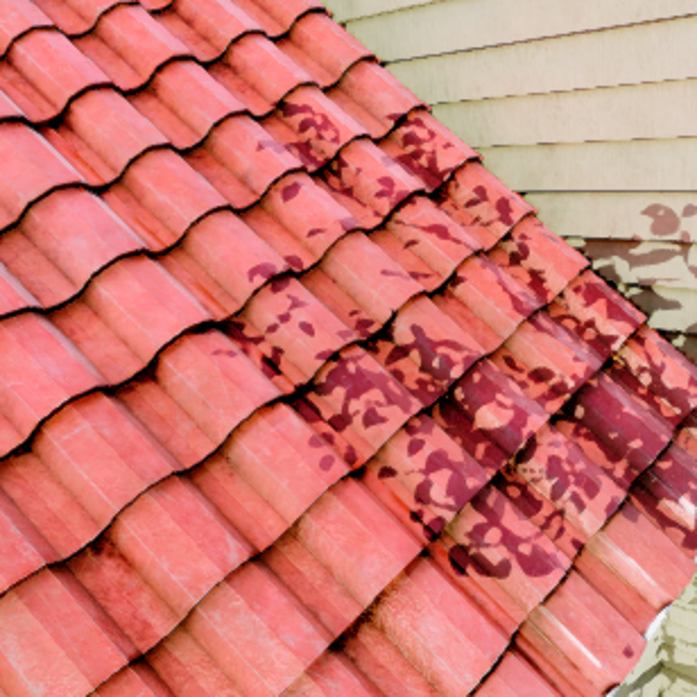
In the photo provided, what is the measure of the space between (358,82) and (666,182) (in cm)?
169

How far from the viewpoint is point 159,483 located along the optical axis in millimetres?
2535

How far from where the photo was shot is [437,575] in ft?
9.03

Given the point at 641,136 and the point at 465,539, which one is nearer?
the point at 465,539

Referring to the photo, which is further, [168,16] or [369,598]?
[168,16]

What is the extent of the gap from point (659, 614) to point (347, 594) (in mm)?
1595

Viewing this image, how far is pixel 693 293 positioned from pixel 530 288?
0.82 meters

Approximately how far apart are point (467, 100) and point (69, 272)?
8.05ft

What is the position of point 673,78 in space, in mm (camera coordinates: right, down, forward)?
(1428, -1167, 3541)

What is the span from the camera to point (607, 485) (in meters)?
3.27

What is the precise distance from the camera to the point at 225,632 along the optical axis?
2.33m

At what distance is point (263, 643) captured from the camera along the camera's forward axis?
2336 mm

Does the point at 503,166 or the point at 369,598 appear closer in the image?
the point at 369,598

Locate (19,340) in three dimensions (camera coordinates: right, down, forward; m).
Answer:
(-1.22, -0.02, 2.62)

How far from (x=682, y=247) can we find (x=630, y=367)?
0.63 metres

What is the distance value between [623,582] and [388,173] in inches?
89.0

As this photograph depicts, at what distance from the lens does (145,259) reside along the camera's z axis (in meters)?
3.07

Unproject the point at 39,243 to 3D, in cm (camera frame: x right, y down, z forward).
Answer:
(-128, -41, 297)

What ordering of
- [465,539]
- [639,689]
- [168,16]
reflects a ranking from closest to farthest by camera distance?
[465,539] < [168,16] < [639,689]

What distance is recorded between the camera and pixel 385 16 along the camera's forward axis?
4.37 m

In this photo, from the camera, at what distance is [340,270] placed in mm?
3467

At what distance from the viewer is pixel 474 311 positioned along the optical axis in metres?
3.68

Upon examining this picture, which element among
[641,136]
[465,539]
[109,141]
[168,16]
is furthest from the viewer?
[168,16]
